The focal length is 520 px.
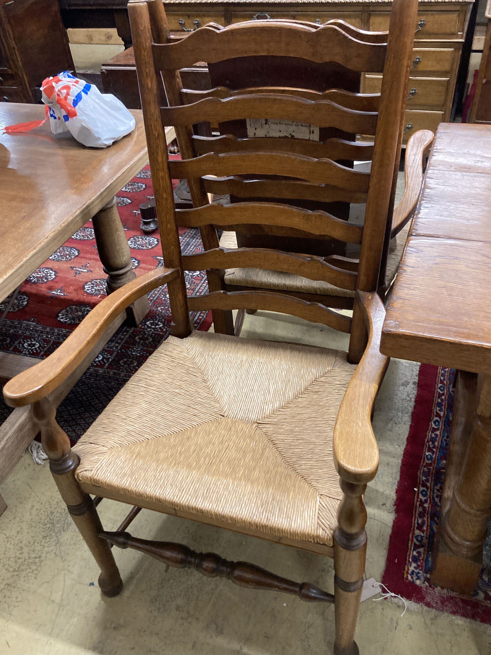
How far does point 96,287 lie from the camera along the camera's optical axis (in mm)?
2331

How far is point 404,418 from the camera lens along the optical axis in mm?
1671

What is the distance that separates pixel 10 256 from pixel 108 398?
2.43ft

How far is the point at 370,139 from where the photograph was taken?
317 centimetres

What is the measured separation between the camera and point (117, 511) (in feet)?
4.90

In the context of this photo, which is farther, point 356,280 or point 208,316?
point 208,316

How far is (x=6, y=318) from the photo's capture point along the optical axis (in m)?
2.21

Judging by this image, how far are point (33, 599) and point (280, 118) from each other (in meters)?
1.29

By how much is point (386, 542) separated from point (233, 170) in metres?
1.02

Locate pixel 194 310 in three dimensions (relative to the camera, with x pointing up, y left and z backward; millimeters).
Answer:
(45, 131, -1349)

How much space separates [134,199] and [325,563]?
2221mm

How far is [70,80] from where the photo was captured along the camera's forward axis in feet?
5.25

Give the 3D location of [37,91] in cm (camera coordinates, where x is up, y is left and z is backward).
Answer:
(161, 142, -356)

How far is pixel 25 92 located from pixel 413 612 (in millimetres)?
3692

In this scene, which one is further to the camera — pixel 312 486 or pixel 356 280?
pixel 356 280

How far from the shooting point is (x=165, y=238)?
1250 mm

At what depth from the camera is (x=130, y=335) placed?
6.79 feet

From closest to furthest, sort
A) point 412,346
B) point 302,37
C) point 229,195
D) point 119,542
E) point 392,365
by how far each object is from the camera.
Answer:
1. point 412,346
2. point 302,37
3. point 119,542
4. point 229,195
5. point 392,365

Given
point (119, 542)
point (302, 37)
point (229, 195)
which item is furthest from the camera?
point (229, 195)

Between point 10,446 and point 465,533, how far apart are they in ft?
4.10

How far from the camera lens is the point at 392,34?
871mm

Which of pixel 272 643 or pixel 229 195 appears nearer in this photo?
pixel 272 643

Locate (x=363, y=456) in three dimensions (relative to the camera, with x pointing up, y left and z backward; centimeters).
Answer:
(-19, -17, -76)
